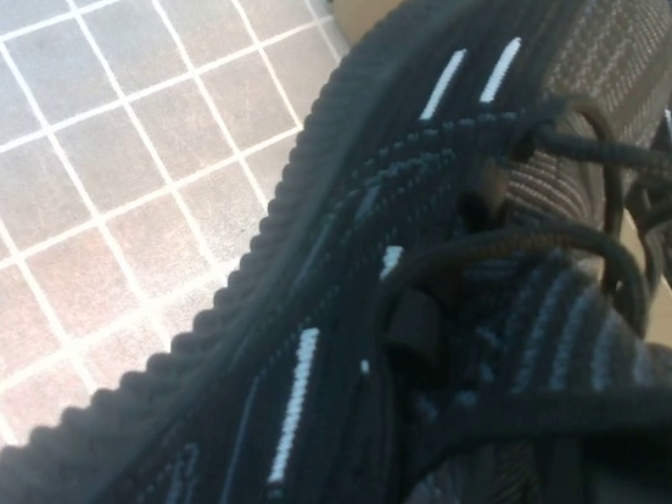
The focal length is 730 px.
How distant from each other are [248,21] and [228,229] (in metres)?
0.115

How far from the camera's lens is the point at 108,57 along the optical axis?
0.365 metres

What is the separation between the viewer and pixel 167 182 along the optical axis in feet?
1.198

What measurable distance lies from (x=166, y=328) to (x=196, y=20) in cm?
16.2

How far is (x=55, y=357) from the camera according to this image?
33.2cm

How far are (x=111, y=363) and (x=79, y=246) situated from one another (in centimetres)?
5.7

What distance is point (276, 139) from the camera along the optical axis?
39.1 centimetres

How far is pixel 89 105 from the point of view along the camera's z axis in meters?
0.357

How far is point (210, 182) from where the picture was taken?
0.373 meters

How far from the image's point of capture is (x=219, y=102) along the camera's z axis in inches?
15.06

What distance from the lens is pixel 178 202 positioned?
36.5cm

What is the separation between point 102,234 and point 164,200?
34 millimetres

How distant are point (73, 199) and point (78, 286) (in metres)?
0.042

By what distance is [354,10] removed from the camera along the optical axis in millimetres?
389

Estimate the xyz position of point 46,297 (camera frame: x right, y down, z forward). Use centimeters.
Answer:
(-13.2, 2.1, 33.5)

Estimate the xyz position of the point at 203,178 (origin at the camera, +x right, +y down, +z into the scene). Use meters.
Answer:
(-0.067, -0.038, 0.372)

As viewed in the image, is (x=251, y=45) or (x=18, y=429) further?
(x=251, y=45)

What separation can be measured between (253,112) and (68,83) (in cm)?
9.2

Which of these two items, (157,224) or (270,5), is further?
(270,5)

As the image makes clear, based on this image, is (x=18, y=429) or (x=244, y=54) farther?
(x=244, y=54)

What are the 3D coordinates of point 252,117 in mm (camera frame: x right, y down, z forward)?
(-44, -71, 388)
